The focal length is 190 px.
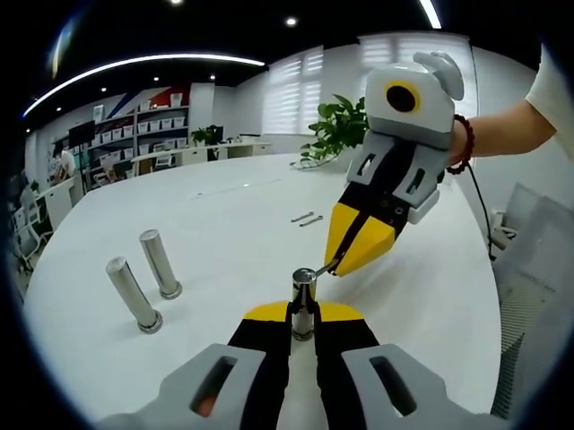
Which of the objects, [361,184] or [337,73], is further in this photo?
[337,73]

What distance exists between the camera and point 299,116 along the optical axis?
3.137 m

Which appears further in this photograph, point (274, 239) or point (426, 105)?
point (274, 239)

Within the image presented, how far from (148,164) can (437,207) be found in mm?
5111

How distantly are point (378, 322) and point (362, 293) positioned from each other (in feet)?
0.125

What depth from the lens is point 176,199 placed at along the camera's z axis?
374 millimetres

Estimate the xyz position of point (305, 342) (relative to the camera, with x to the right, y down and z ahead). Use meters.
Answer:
(0.004, 0.093, 0.119)

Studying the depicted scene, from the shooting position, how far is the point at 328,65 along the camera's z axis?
7.786 feet

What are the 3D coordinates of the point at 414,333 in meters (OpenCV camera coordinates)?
(0.098, 0.099, 0.118)

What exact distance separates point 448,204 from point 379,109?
575 millimetres

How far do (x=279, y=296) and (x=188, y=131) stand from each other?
17.526 ft

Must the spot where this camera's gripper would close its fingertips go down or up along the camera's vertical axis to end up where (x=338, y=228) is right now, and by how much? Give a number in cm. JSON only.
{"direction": "up", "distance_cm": 5.1}

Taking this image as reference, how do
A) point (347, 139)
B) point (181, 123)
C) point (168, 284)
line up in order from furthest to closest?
point (181, 123) > point (347, 139) > point (168, 284)

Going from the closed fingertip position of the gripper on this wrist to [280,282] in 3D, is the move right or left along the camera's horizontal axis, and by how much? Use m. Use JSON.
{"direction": "left", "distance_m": 0.023}

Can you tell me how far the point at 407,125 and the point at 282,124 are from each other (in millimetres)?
3844

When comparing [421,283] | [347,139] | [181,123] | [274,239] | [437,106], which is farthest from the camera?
[181,123]

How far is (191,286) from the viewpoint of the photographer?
0.158 metres

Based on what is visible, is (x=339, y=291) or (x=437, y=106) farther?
(x=339, y=291)

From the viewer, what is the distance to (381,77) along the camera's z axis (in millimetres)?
102

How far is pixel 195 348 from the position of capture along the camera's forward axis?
0.099 m

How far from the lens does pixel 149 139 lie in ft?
10.756

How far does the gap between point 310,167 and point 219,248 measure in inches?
24.63

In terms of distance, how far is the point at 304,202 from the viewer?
1.302 feet

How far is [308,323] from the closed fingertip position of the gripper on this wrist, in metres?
0.014

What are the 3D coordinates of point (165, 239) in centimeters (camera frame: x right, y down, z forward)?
(-19.6, 3.1, 22.4)

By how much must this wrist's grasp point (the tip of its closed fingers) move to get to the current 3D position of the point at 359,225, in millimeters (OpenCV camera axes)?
(38, -54, 14)

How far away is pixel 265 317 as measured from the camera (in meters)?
0.084
